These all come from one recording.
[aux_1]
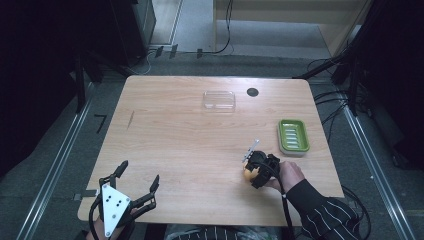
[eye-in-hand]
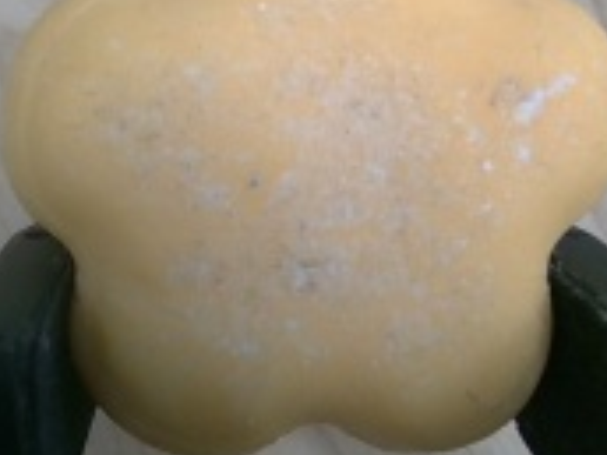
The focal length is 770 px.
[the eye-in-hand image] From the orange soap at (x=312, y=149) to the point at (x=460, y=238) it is 17 millimeters.
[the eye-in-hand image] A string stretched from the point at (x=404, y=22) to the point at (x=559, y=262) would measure 32 millimeters.
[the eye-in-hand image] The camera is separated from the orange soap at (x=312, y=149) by 72 millimeters.
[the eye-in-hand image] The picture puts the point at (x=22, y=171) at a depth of 74 millimeters.
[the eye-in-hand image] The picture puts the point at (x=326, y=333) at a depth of 75 millimeters.
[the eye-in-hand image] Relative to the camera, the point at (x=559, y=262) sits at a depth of 86 millimeters.
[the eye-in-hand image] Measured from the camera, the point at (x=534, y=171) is 77 millimeters away.
